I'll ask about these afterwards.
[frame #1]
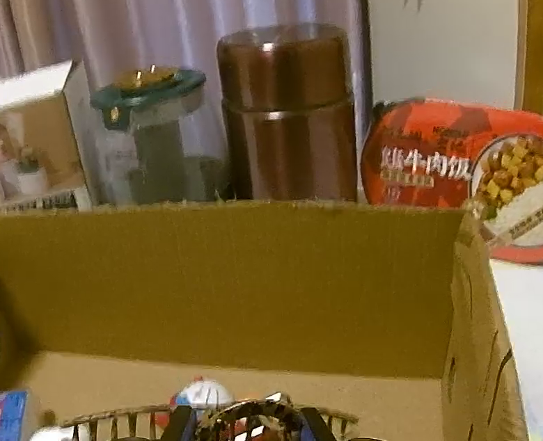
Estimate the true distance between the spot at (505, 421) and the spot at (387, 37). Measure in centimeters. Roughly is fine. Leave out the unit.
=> 103
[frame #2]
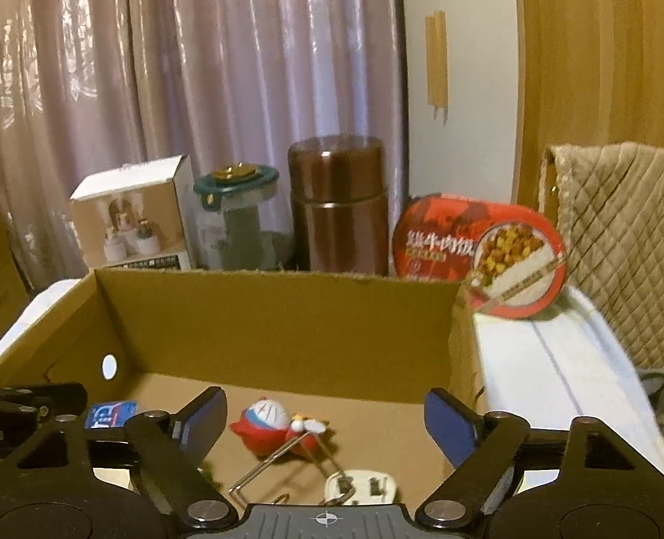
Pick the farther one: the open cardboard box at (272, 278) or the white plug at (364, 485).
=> open cardboard box
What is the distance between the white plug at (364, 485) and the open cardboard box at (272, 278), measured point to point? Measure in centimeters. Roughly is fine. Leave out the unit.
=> 17
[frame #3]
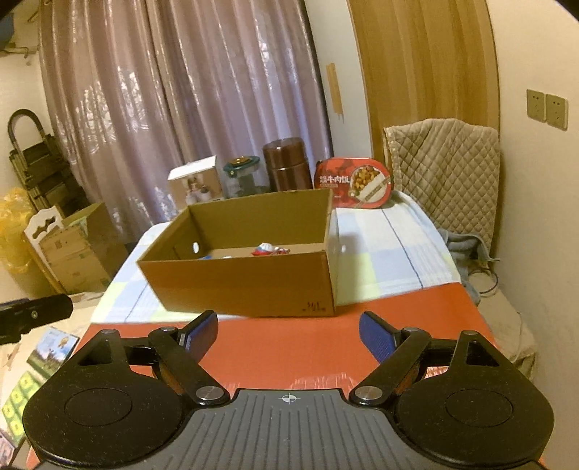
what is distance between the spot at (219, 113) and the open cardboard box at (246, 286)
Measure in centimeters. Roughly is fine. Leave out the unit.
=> 135
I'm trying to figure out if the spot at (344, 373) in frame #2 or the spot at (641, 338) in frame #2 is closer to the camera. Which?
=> spot at (344, 373) in frame #2
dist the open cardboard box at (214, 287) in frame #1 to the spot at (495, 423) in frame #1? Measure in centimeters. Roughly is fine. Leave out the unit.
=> 19
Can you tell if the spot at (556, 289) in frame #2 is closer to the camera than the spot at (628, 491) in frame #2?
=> No
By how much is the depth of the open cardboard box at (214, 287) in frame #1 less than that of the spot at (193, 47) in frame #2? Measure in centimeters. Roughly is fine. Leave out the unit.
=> 80
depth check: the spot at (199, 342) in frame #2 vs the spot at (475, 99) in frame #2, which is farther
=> spot at (475, 99) in frame #2
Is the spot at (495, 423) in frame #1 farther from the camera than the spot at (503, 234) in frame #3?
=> No
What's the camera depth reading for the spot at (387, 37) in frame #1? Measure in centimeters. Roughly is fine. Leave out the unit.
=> 105
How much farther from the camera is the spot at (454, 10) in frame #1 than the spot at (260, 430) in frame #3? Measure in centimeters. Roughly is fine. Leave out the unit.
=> 60
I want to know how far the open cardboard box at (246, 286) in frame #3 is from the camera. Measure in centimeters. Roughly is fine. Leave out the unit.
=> 40
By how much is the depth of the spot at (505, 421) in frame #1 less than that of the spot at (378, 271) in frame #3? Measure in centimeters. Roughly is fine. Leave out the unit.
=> 33
